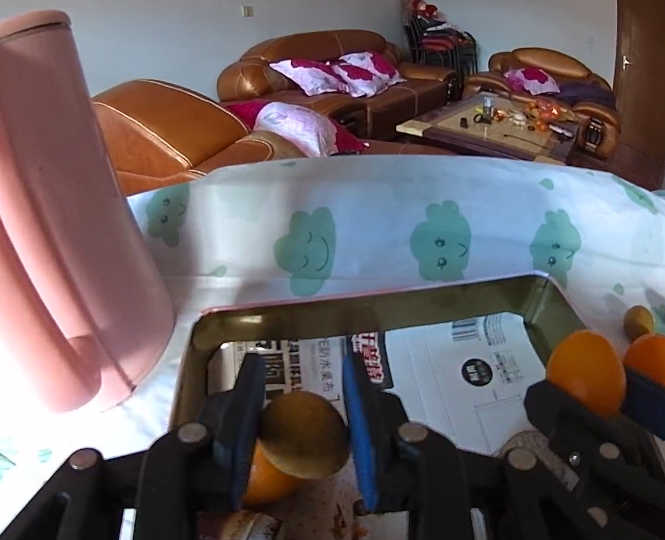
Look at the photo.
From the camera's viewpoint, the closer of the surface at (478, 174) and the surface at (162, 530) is the surface at (162, 530).
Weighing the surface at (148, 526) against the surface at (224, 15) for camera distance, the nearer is the surface at (148, 526).
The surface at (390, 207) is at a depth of 0.252 m.
